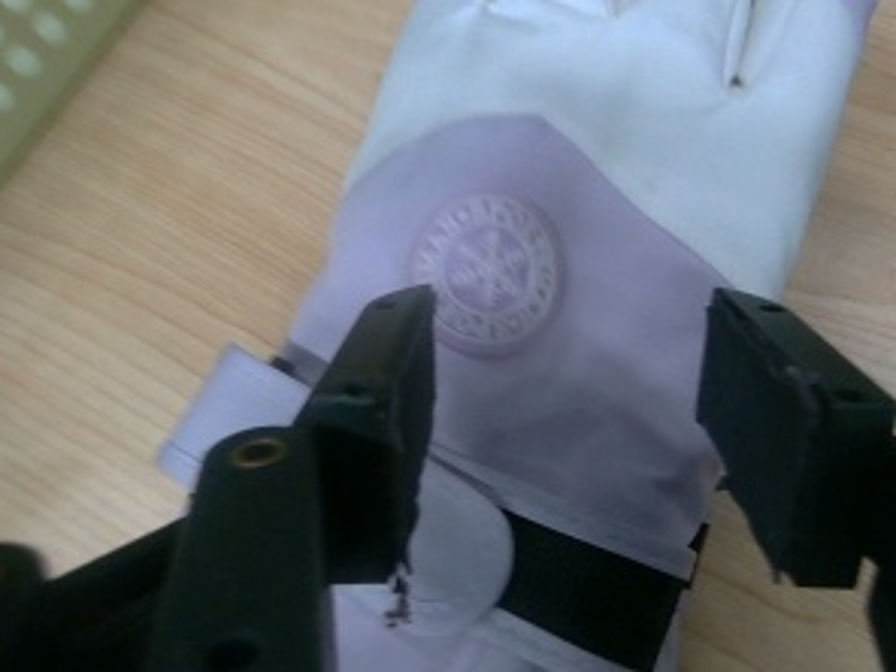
* **the glove distance from viewpoint:** 0.114 m
* **the round badge_width:** 0.025 m
